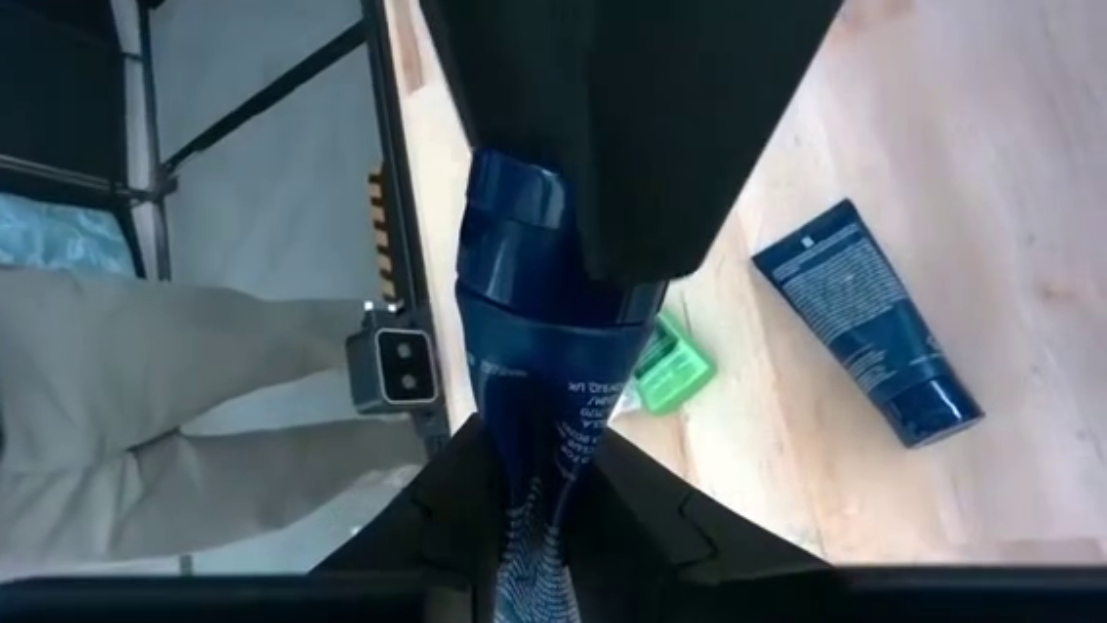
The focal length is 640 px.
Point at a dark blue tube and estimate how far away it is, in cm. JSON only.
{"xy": [826, 266], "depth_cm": 26.7}
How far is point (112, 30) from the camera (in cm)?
234.9
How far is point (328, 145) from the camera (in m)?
1.752
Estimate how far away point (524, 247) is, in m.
0.074
